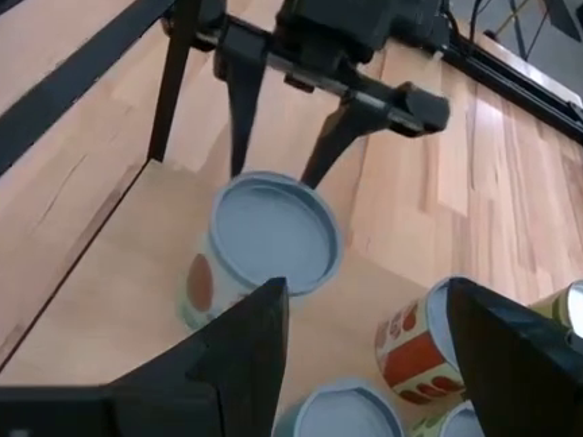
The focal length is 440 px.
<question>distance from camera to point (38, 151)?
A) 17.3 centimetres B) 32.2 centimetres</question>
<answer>B</answer>
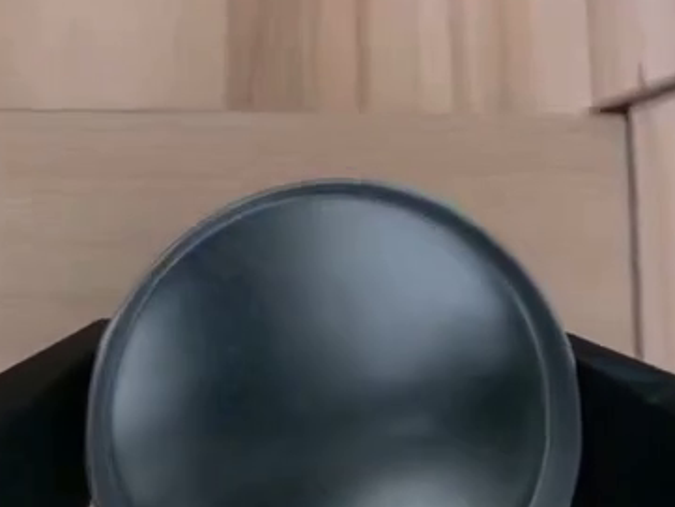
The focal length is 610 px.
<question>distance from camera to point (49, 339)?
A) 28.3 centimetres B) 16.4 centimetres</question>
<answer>B</answer>
